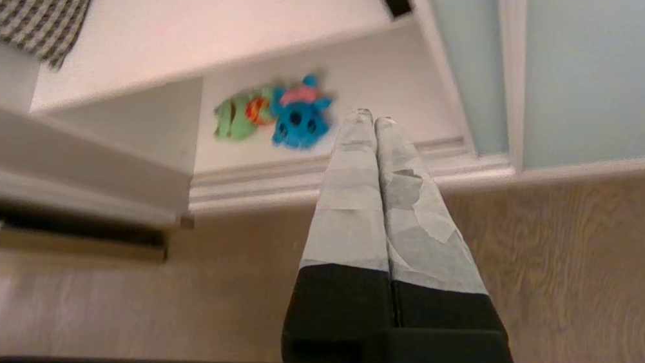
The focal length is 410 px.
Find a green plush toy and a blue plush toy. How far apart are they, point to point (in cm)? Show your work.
Green plush toy: pixel (243, 115), depth ~ 107.9 cm
Blue plush toy: pixel (298, 105), depth ~ 100.8 cm
Gap across the image ~ 14.9 cm
Depth gap = 107.9 - 100.8 = 7.1 cm
Total distance = sqrt(gap across the image**2 + depth gap**2) = sqrt(14.9**2 + 7.1**2) = 16.5 cm
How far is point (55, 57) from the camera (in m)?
0.762
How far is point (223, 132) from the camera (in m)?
1.082
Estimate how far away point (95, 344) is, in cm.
123.6
